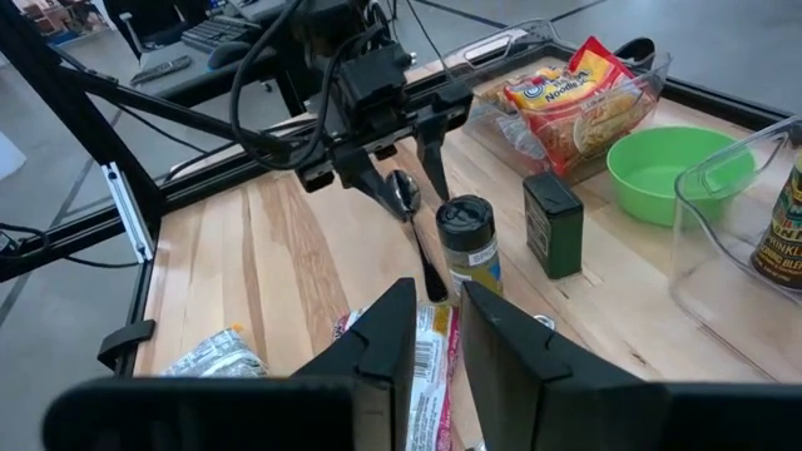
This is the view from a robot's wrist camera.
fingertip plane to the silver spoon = 27cm
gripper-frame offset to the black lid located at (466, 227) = right by 4cm; down by 5cm; forward by 19cm
